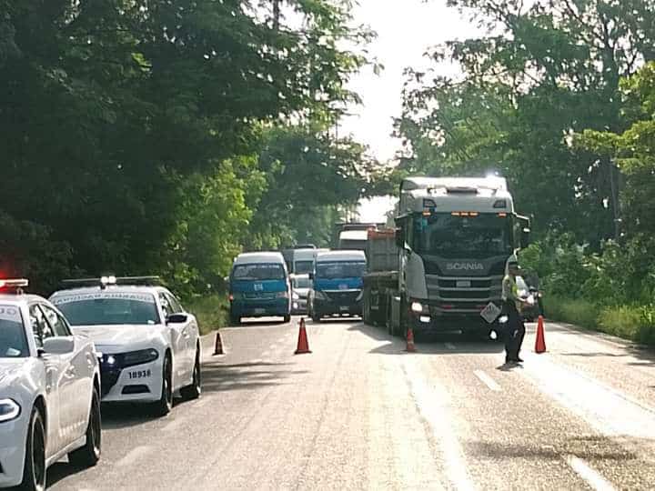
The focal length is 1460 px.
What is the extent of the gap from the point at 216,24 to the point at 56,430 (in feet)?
52.6

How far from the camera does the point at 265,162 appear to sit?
256ft

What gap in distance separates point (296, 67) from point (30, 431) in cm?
1816

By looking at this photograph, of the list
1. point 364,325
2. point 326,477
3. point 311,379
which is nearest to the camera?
point 326,477

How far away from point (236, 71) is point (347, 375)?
7.09 metres

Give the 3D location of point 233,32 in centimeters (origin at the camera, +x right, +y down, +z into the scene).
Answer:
(-171, -388, 2661)

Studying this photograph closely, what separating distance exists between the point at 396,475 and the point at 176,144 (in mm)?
16455

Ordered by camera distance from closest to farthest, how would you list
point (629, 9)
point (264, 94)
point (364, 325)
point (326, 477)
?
point (326, 477) < point (264, 94) < point (364, 325) < point (629, 9)

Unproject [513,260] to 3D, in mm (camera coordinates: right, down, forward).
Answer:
(3877, 313, 30469)

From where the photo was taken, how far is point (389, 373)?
22906 mm

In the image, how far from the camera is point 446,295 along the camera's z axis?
100ft

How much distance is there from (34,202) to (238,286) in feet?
69.2

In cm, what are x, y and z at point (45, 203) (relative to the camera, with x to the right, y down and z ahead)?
(-511, -77, 2645)

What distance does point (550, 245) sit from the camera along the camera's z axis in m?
60.3

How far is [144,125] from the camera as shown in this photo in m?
27.1

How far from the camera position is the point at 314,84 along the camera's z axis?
1109 inches

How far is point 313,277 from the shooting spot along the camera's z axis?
47.7 meters

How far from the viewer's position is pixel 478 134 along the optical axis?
66.1 meters

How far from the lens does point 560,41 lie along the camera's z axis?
58.5 m

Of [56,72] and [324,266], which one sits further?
[324,266]

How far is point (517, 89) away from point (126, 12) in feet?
121
